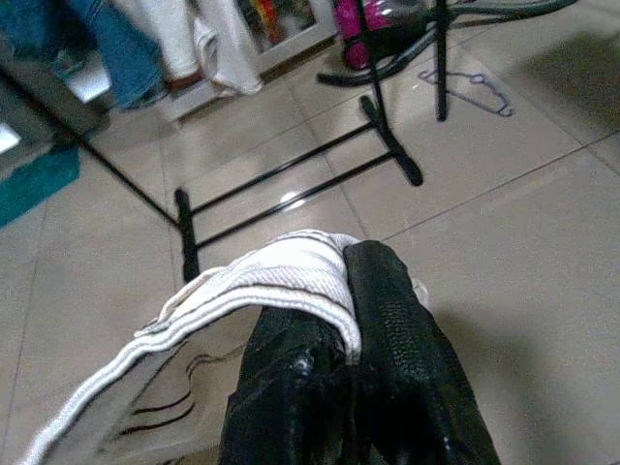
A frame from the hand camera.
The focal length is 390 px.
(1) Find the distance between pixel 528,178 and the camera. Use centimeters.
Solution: 85.6 cm
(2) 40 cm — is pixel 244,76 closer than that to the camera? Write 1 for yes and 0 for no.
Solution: 0
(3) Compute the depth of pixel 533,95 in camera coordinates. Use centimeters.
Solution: 94.8 cm
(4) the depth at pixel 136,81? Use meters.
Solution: 0.597 m
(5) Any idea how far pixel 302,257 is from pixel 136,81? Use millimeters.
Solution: 628 mm
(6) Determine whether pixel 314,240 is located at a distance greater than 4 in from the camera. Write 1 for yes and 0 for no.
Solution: 0
